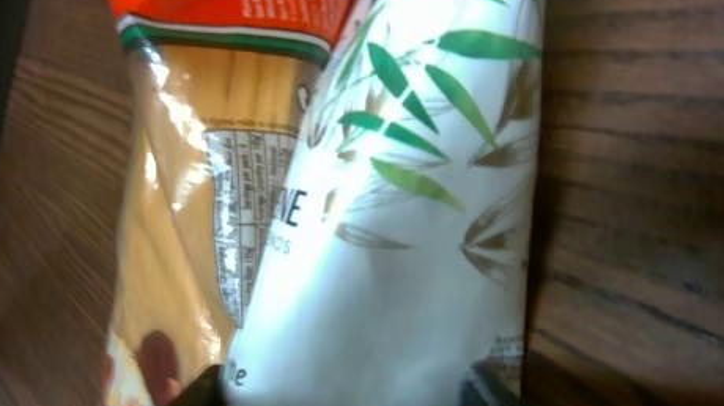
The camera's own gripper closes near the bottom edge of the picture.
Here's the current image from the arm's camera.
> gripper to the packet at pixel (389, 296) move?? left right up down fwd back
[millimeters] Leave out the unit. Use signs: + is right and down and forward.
+7, -21, +2
